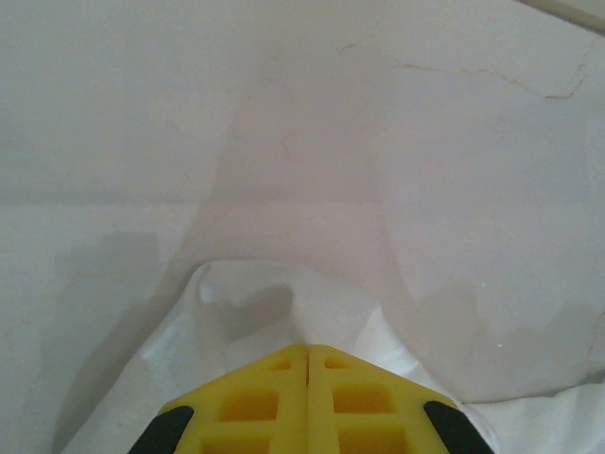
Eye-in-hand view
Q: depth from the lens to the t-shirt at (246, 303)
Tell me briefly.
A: 0.154 m from the camera.
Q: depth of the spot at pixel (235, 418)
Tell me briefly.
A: 0.070 m from the camera.
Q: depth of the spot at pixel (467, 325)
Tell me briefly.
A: 0.216 m from the camera.
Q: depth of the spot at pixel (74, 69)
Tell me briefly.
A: 0.135 m from the camera.
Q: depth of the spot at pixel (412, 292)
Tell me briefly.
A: 0.199 m from the camera.
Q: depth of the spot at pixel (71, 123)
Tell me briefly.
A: 0.134 m from the camera.
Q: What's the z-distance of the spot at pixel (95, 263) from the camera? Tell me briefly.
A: Estimated at 0.134 m.
